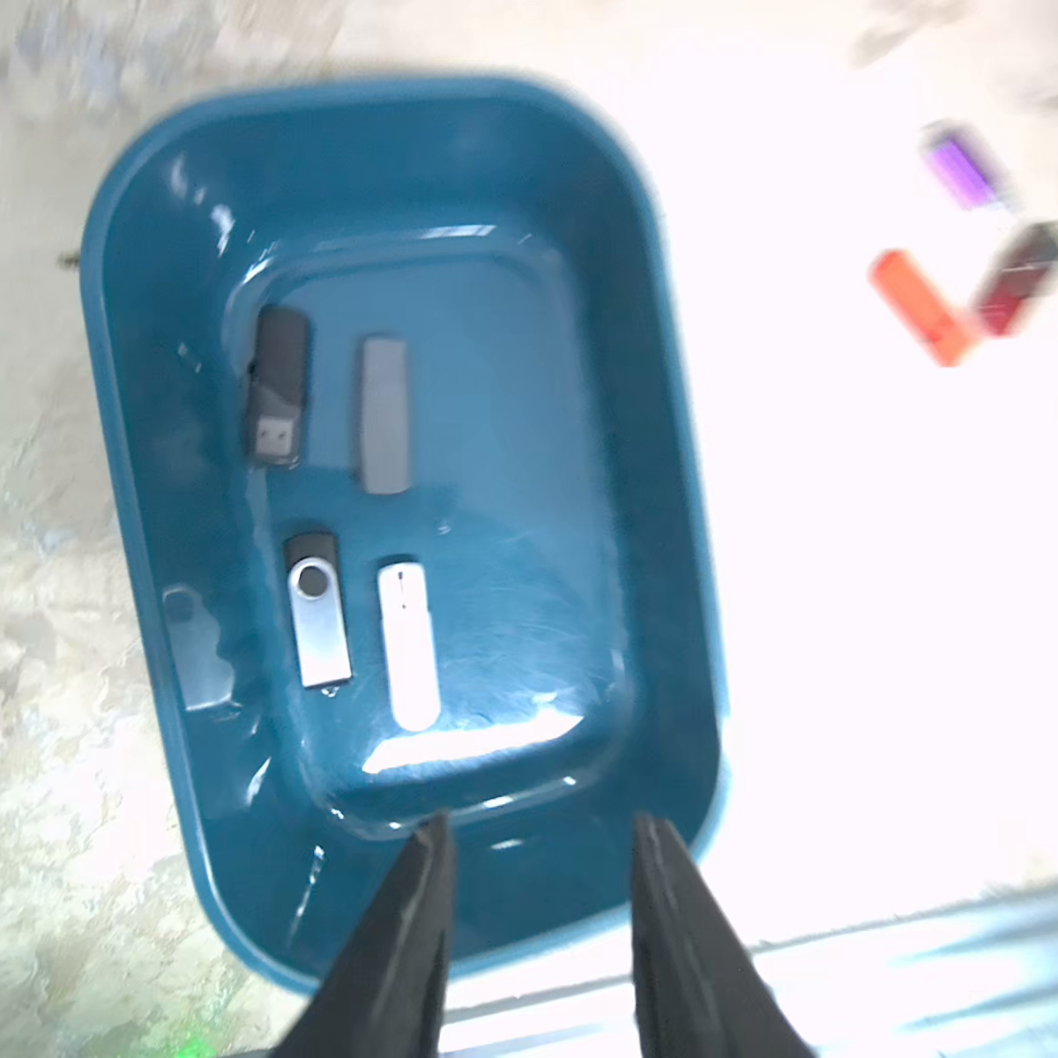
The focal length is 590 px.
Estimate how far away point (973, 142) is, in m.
0.266
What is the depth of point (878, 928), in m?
0.271
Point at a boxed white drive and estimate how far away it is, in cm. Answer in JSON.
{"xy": [409, 645], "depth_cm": 22.1}
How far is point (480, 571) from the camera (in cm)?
23.1
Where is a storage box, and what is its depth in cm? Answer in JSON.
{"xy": [629, 438], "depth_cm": 22.7}
